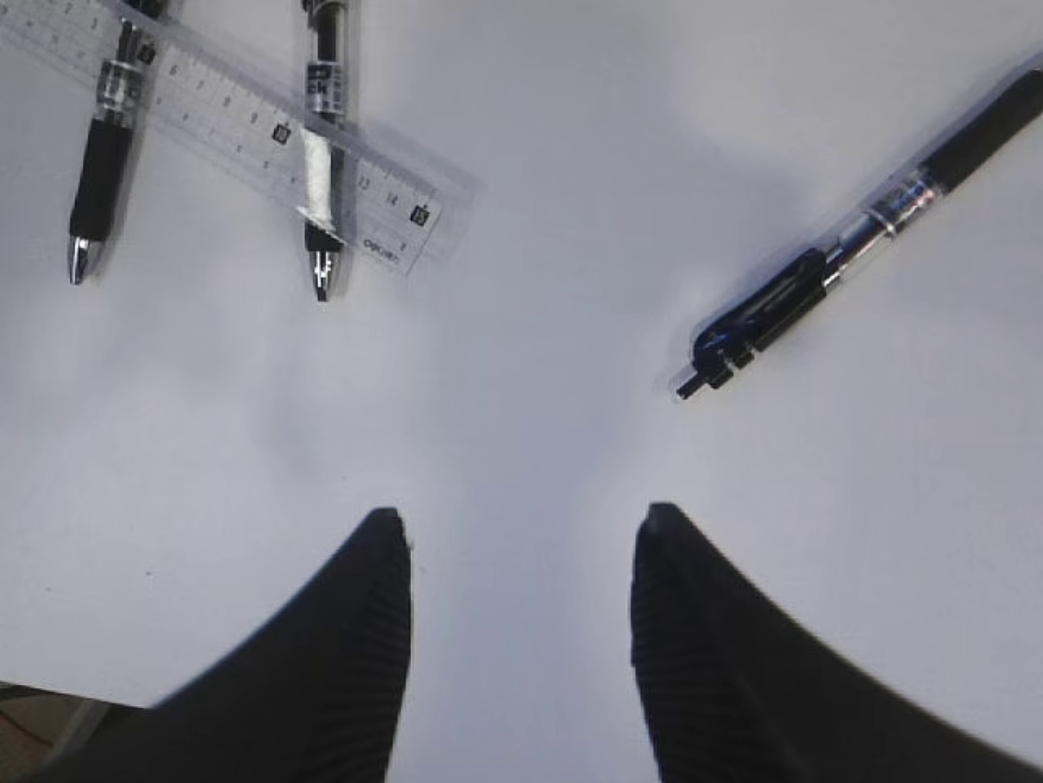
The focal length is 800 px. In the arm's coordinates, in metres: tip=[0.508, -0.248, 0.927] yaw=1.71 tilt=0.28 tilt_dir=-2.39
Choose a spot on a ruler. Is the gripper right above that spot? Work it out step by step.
Ruler: at (251, 129)
Spot straight below the gripper: (579, 359)
Offset right in the image ≈ -0.102 m
Offset up in the image ≈ 0.070 m
Image right, in the arm's axes = (cos(yaw), sin(yaw)) = (cos(1.71), sin(1.71)) = (-0.139, 0.990)
Image up, in the arm's axes = (-sin(yaw), cos(yaw)) = (-0.990, -0.139)
Move = offset right * image right + offset up * image up = -0.102 * (-0.139, 0.990) + 0.070 * (-0.990, -0.139) = (-0.055, -0.111) m
Target = tip + move = (0.508, -0.248) + (-0.055, -0.111) = (0.453, -0.359) m
Distance to move = sqrt((-0.055)^2 + (-0.111)^2) = 0.124 m
Lined up (within 0.02 m)? 0.124 >= 0.02, so no
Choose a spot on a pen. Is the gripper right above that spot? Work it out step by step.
Pen: at (121, 80)
Spot straight below the gripper: (579, 359)
Offset right in the image ≈ -0.146 m
Offset up in the image ≈ 0.085 m
Image right, in the arm's axes = (cos(yaw), sin(yaw)) = (cos(1.71), sin(1.71)) = (-0.139, 0.990)
Image up, in the arm's axes = (-sin(yaw), cos(yaw)) = (-0.990, -0.139)
Move = offset right * image right + offset up * image up = -0.146 * (-0.139, 0.990) + 0.085 * (-0.990, -0.139) = (-0.064, -0.156) m
Target = tip + move = (0.508, -0.248) + (-0.064, -0.156) = (0.444, -0.404) m
Distance to move = sqrt((-0.064)^2 + (-0.156)^2) = 0.169 m
Lined up (within 0.02 m)? 0.169 >= 0.02, so no
